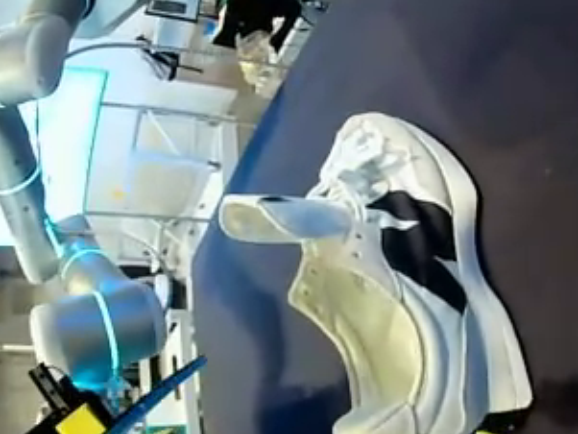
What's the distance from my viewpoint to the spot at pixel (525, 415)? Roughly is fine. About 21 cm
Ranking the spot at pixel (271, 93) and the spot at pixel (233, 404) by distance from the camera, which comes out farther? The spot at pixel (271, 93)
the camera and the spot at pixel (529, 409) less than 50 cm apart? Yes
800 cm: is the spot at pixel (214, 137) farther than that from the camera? No
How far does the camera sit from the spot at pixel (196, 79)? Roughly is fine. About 321 cm
